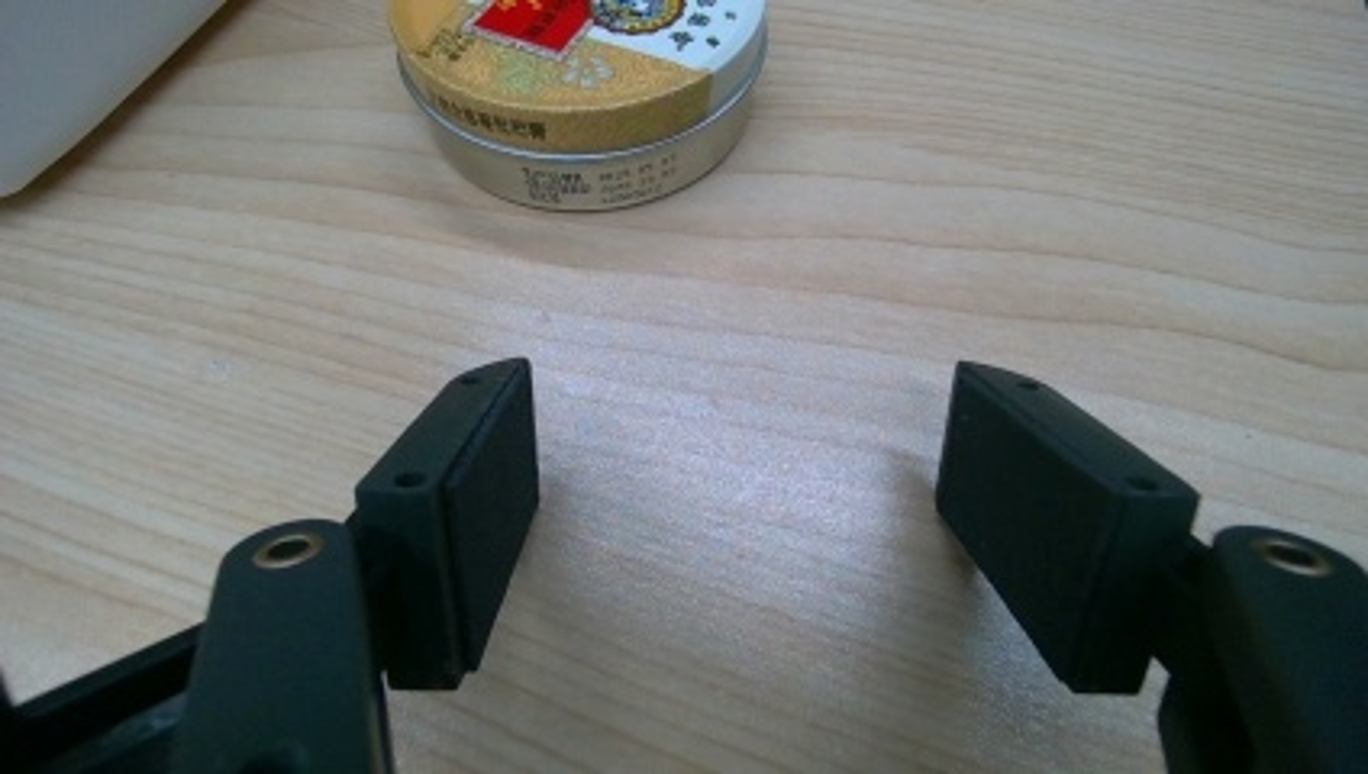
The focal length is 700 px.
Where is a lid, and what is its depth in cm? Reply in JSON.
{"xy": [563, 75], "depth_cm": 11.8}
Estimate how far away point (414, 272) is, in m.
0.128
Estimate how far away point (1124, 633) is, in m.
0.066
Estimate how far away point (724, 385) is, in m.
0.117
